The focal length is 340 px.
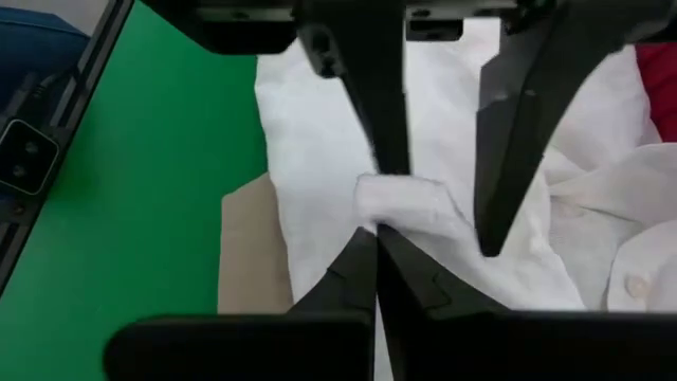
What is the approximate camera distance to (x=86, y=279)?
0.819ft

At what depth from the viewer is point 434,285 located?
0.068m

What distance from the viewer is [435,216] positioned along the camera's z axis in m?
0.113

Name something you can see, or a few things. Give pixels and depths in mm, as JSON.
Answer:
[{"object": "white cloth", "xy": [407, 201], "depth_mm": 111}]

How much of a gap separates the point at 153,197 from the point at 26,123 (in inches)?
3.65

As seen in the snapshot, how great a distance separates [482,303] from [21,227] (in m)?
0.316

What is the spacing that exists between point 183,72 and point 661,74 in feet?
1.506

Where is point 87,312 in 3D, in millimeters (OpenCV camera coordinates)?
(-179, 86, 242)

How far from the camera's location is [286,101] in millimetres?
256

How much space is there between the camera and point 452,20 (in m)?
0.119

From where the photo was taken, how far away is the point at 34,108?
0.249 m

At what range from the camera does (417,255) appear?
0.273 feet

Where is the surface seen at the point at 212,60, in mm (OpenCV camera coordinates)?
(-121, -127, 328)

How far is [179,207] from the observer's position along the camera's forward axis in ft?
0.904

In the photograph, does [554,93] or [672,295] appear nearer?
[554,93]

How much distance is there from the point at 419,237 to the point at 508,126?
4.6 centimetres

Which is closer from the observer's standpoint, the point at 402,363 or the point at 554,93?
the point at 402,363

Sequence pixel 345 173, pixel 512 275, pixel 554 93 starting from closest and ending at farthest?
pixel 554 93 < pixel 512 275 < pixel 345 173
